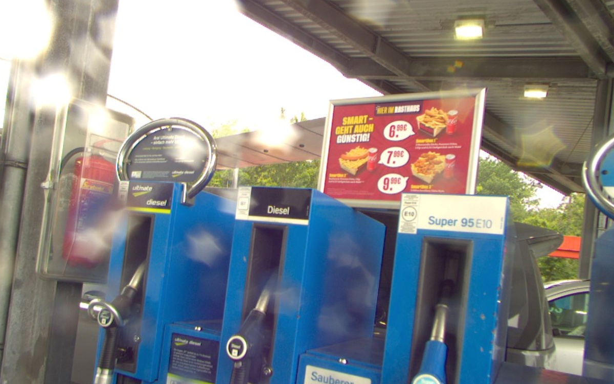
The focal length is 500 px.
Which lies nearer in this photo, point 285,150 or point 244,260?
point 244,260

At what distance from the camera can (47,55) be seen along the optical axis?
6.42 feet

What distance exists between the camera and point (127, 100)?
197 cm

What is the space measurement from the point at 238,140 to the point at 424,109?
41.7 ft

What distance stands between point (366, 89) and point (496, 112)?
34 cm

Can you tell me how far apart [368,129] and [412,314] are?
1.25 metres

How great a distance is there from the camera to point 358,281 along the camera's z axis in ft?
4.85

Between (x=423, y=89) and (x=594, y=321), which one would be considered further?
(x=423, y=89)

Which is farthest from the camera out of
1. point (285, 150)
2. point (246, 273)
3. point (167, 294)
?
point (285, 150)

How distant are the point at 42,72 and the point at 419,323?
191cm

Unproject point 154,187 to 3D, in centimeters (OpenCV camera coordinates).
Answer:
(-43, -1, 138)

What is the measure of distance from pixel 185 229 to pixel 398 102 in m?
0.68

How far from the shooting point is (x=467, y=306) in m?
2.30

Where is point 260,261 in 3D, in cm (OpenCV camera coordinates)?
(-16, 23, 171)

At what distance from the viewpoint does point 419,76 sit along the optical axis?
4.71 feet

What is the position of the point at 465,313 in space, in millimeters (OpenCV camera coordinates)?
(686, 513, 2270)

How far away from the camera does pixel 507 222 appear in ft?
4.36

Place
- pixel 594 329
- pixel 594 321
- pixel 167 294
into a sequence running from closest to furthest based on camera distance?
pixel 594 321 → pixel 594 329 → pixel 167 294

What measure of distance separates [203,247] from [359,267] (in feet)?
1.49

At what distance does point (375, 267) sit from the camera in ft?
5.19

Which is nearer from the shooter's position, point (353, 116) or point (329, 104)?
point (329, 104)

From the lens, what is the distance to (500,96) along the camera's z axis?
1.35 meters

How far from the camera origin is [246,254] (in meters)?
1.62
